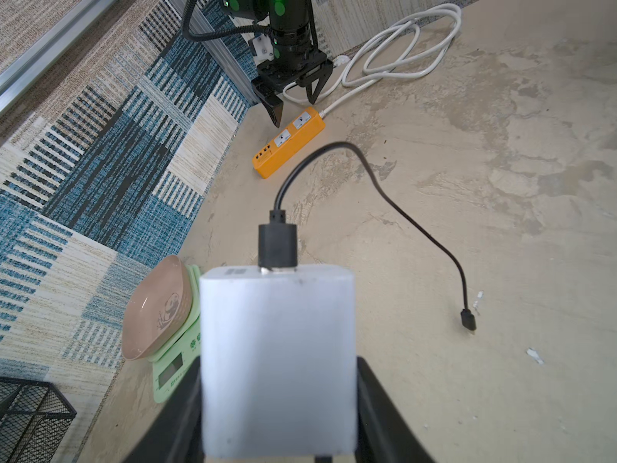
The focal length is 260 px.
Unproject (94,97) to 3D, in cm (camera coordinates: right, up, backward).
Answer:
(-43.4, 25.3, -47.4)

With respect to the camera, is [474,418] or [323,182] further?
[323,182]

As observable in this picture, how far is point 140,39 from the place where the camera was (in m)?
0.540

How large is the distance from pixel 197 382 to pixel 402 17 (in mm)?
684

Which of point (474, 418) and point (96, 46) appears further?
point (96, 46)

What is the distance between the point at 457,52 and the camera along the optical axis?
1.360 feet

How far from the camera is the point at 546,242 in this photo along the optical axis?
249 millimetres

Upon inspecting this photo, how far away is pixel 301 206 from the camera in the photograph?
16.97 inches

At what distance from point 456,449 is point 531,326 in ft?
0.351

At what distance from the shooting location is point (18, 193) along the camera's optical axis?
0.391 meters

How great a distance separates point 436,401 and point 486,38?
1.490ft

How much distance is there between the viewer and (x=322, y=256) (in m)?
0.360

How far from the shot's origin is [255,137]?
0.642m

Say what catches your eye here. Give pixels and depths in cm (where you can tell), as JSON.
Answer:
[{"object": "black cable", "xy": [405, 216]}, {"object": "white adapter", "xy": [277, 360], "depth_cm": 7.5}]

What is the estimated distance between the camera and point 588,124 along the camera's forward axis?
27.7cm

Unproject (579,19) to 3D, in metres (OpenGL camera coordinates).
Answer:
(0.316, 0.234, -0.335)

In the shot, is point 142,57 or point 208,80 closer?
point 142,57
